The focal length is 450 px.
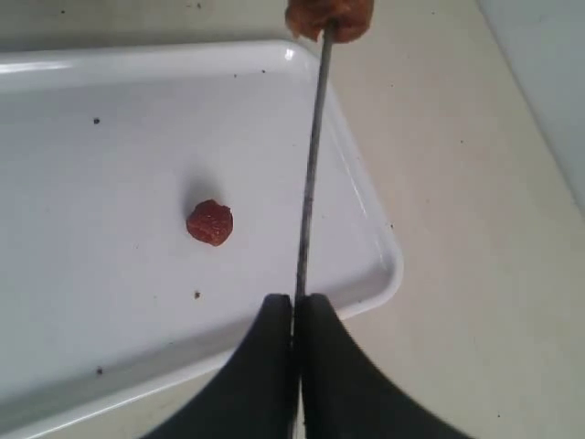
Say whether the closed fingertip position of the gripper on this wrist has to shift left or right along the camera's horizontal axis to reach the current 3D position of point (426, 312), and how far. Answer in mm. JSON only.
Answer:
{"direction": "right", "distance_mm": 86}

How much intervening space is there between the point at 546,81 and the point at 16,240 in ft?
1.34

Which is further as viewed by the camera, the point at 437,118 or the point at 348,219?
the point at 437,118

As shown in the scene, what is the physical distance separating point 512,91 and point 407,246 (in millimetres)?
203

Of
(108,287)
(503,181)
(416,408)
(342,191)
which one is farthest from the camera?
(503,181)

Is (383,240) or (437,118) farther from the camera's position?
(437,118)

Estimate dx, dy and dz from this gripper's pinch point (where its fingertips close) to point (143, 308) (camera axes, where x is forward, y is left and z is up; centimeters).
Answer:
(11.3, 7.8, -2.1)

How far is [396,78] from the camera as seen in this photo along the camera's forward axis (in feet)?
1.19

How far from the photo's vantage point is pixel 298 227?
0.919 ft

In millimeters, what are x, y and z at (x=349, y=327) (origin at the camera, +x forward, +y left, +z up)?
(270, -35, -76)

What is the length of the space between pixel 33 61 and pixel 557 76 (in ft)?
1.27

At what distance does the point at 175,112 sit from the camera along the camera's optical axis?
0.28m

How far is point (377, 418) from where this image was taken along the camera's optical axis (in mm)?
63

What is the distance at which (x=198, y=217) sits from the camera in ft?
0.80

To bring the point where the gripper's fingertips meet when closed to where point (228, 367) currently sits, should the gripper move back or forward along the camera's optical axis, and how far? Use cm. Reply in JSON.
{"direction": "back", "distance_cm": 3.8}

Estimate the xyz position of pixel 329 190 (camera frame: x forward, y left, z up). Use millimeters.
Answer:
(298, -26, 7)

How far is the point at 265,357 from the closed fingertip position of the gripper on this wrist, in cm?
3.7

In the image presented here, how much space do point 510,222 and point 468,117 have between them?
9.3cm

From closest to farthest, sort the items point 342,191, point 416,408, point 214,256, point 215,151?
point 416,408
point 214,256
point 215,151
point 342,191

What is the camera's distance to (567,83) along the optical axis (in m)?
0.37

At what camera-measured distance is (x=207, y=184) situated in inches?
10.62

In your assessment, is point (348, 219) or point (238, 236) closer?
point (238, 236)

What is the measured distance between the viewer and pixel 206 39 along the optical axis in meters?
0.31

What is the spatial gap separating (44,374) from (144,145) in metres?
0.13

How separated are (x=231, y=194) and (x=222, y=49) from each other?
10.2 cm

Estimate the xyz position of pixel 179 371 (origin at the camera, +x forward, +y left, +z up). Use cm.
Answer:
(22.2, 5.4, -8.3)

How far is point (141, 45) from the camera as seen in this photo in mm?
291
